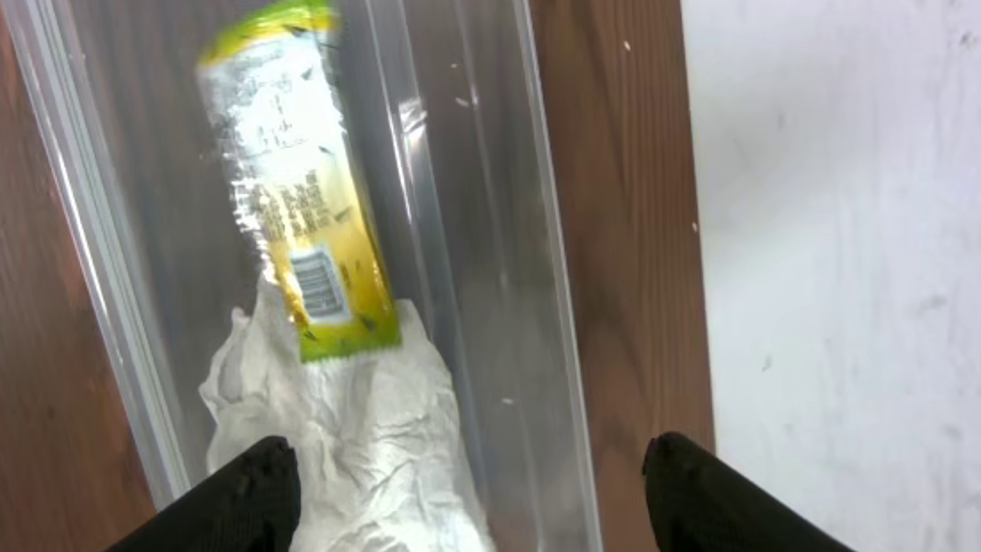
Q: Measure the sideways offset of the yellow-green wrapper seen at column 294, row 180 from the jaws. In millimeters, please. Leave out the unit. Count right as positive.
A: -60
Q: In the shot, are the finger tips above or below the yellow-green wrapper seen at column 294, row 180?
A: below
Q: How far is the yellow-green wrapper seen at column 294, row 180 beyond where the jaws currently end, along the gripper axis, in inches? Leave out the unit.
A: 5
